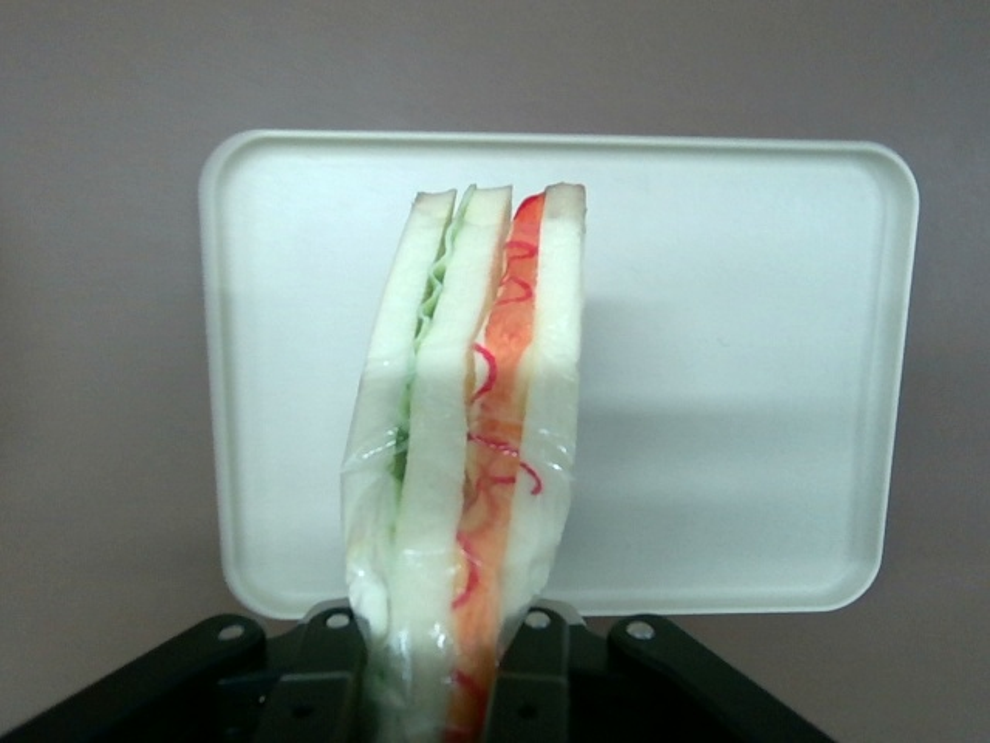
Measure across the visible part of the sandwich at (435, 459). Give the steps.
Actual size ≈ 4.3 cm
Edges: (346, 456), (572, 465)
Size in the image = √((572 - 346)² + (465 - 456)²) = 226 px
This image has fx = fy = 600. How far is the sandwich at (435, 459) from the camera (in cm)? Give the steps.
Distance from the camera = focal length × actual size / size in the image = 600 × 4.3 / 226 = 11.4 cm
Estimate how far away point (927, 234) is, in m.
0.335
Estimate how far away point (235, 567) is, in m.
0.340
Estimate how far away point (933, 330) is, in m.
0.342
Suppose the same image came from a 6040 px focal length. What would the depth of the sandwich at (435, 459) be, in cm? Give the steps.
Distance from the camera = focal length × actual size / size in the image = 6040 × 4.3 / 226 = 114.9 cm
